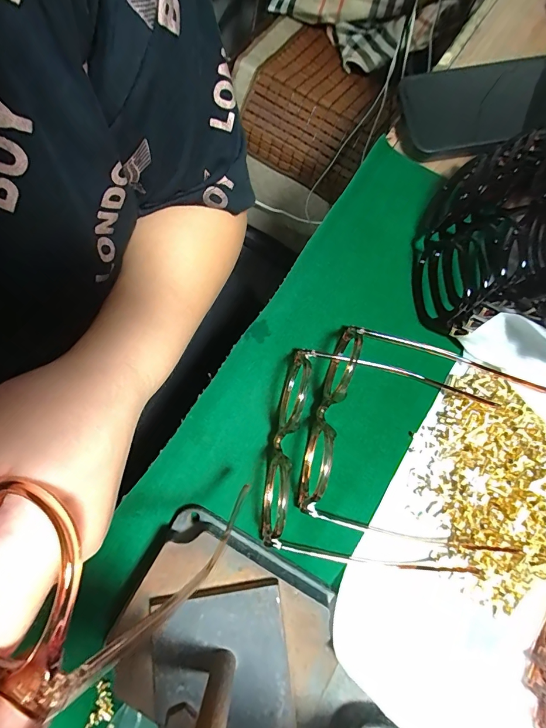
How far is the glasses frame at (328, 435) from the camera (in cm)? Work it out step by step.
Edge pixels: (277, 407), (497, 407)
Physical size ~ 15.5 cm
Size in the image = 497 - 277 = 220 px
Focal length ~ 370 px
Depth = focal length * physical size / size in the image = 370 * 15.5 / 220 = 26.1 cm
